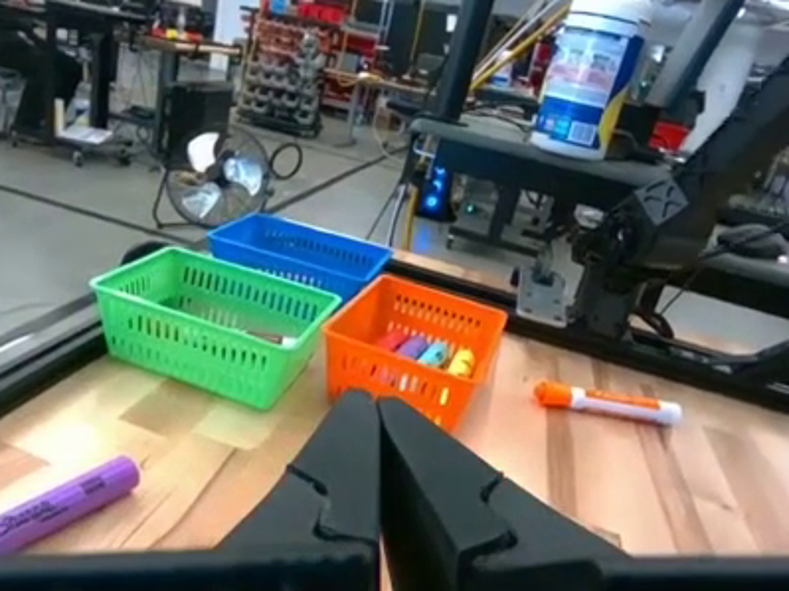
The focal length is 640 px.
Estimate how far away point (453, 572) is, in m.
0.06
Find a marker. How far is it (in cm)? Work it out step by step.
Pixel: (558, 396)
Edge pixels: (534, 391), (680, 414)
Apparent size = √((680 - 534)² + (414 - 391)²) = 148 px
Physical size ≈ 12.2 cm
Distance from the camera = focal length · physical size / apparent size = 640 · 12.2 / 148 = 52.8 cm
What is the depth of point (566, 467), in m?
0.44
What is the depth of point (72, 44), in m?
3.92
